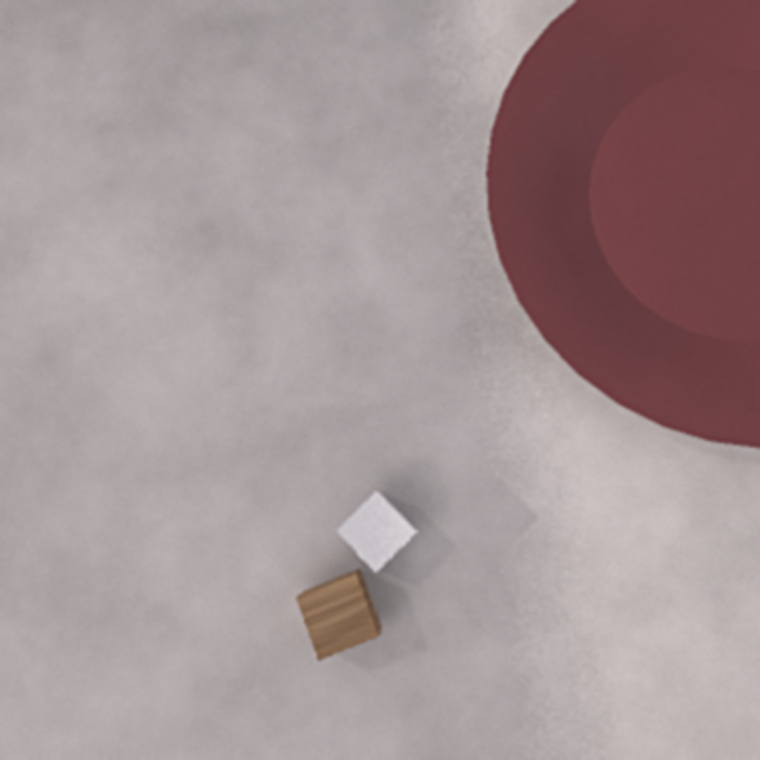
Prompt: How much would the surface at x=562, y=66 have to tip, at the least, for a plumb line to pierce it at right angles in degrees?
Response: ~21°.

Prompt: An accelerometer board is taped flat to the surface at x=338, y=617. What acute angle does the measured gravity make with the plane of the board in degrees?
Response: ~90°.

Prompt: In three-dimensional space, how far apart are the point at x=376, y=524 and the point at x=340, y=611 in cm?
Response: ~3.6cm.

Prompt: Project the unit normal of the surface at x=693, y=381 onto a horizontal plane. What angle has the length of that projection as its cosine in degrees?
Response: ~69°.

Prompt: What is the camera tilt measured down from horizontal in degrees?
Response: ~80°.

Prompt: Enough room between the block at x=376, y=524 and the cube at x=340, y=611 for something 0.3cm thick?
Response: Yes.

